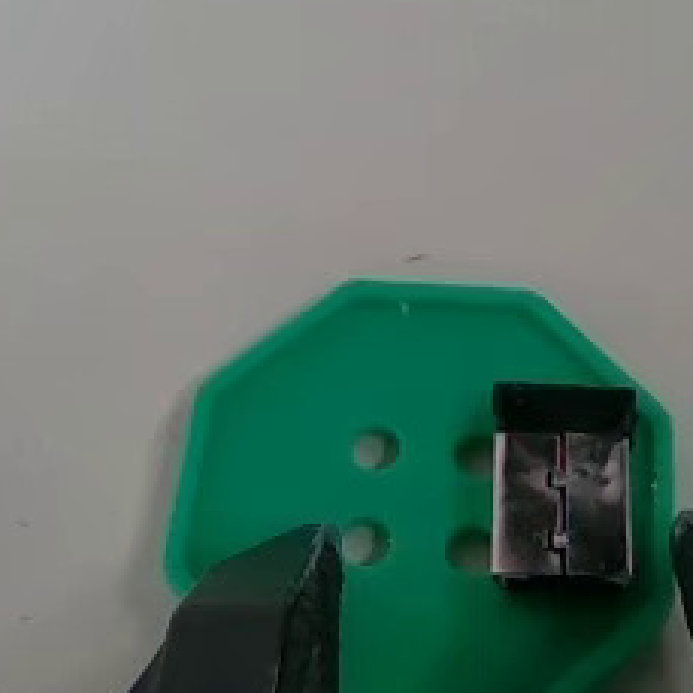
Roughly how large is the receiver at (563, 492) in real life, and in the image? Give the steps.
Physical size ≈ 1.8 cm
Edges: (561, 578), (566, 384)
Size in the image = √((566 - 561)² + (578 - 384)²) = 194 px
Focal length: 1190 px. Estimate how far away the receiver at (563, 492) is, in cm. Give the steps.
Distance from the camera = focal length × physical size / size in the image = 1190 × 1.8 / 194 = 11.0 cm
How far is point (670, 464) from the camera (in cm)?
11.4
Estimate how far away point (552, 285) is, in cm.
13.2
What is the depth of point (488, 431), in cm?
11.6
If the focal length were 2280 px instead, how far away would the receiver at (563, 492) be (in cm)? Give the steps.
Distance from the camera = focal length × physical size / size in the image = 2280 × 1.8 / 194 = 21.2 cm
